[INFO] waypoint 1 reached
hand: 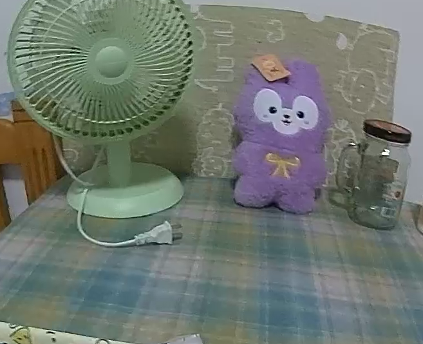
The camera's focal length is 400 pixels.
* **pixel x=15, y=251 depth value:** 42 centimetres
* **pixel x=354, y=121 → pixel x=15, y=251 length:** 53 centimetres
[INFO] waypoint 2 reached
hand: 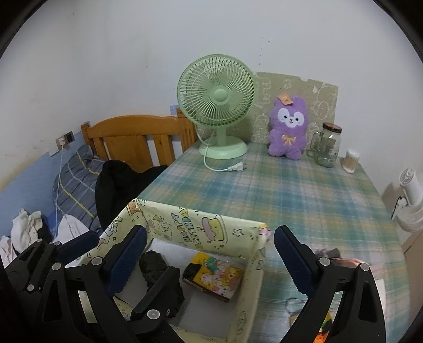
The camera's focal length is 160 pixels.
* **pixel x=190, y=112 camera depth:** 41 centimetres
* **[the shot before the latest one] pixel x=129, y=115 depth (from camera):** 44 centimetres
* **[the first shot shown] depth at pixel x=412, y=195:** 63 centimetres
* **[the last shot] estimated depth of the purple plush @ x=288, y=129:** 45 centimetres
